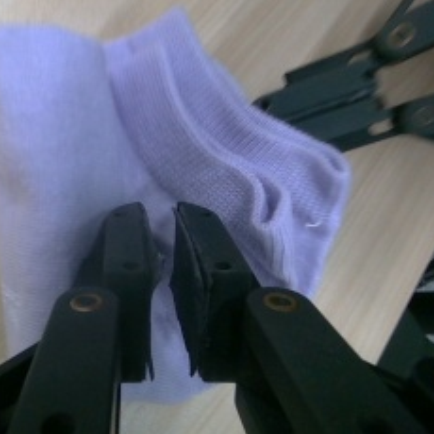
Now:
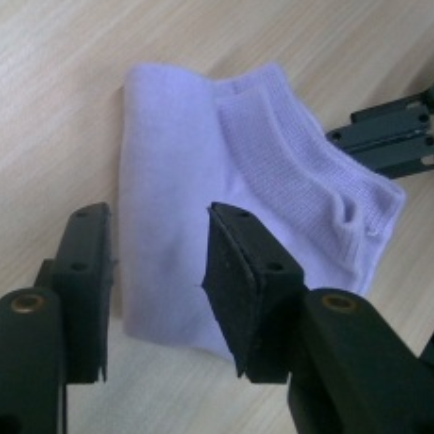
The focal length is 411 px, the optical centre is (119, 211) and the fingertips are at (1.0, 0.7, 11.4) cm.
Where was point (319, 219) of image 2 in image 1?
[240, 215]
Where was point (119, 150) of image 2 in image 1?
out of view
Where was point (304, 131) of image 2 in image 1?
[221, 101]
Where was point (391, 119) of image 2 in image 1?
[331, 79]
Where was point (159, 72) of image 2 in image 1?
[19, 35]
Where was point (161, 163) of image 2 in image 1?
[38, 162]
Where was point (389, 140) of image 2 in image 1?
[328, 106]
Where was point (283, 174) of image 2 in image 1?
[193, 162]
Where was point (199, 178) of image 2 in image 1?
[99, 172]
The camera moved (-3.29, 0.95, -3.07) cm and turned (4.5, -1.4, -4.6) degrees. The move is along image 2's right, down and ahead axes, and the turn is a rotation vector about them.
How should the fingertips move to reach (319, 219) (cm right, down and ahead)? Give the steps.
In image 1: (240, 215)
Lens distortion: small
With the camera's turn undone = (240, 215) rotated by (-4.5, 1.4, 4.6) degrees = (250, 258)
Disparity in x = 250 - 319 = -69 px
Pixels from centre = 250 - 119 = 131 px
Depth = (focal length * move right - pixels from centre * move ahead) / disparity = (411 * (-3.29) - 131 * (-3.07)) / (-69) = (-1352.19 - (-402.17)) / (-69) = -950.02 / (-69) = 13.8 cm
Right of the camera = (x - centre x) * depth / focal length = (319 - 119) * 13.8 / 411 = 6.7 cm
Down from the camera = (y - centre y) * depth / focal length = (219 - 211) * 13.8 / 411 = 0.3 cm
From the fingertips = (right, down, depth) - fingertips = (6.7, 0.3, 13.8) - (1.0, 0.7, 11.4) = (5.7, -0.4, 2.4) cm
Is that point where the fingertips would close? no
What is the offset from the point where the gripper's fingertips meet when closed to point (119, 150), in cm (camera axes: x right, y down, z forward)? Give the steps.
In image 1: out of view, so can't triangulate
Depth by eye ≈ 14.2 cm
Right of the camera = (x - centre x) * depth / focal length = (119 - 119) * 14.2 / 411 = 0.0 cm
Down from the camera = (y - centre y) * depth / focal length = (150 - 211) * 14.2 / 411 = -2.1 cm
From the fingertips = (right, down, depth) - fingertips = (0.0, -2.1, 14.2) - (1.0, 0.7, 11.4) = (-1.0, -2.8, 2.8) cm
Is that point where the fingertips would close? no
